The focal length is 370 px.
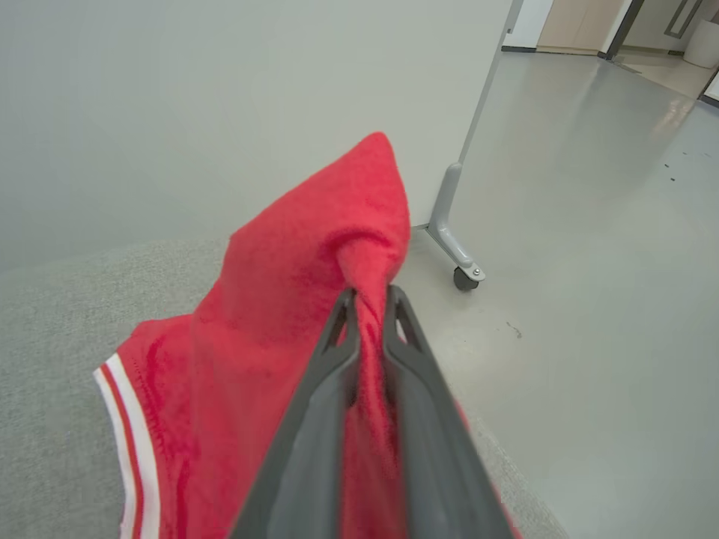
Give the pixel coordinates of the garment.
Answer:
[298, 314]

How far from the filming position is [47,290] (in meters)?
0.279

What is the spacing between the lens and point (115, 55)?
1.398 ft

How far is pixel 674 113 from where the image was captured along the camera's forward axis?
2.294 metres

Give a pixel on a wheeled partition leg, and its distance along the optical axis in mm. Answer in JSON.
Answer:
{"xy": [455, 247], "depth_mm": 873}

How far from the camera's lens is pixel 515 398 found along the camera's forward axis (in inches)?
28.30

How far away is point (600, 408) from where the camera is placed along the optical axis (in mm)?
729

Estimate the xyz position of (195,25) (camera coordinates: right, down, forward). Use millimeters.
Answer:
(-202, -300, 443)

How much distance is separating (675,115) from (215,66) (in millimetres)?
2872

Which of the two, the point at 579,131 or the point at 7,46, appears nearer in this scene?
the point at 7,46

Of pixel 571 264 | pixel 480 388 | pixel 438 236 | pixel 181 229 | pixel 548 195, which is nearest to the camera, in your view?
pixel 181 229

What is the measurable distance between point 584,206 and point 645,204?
11.11 inches

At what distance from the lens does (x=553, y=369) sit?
779mm

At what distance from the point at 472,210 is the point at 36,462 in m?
1.150

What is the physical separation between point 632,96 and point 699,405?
8.064ft

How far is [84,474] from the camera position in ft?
0.630

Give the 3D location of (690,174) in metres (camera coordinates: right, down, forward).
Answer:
(1.482, -0.425, 1.622)

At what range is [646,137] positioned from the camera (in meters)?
1.887

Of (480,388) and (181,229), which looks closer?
(181,229)
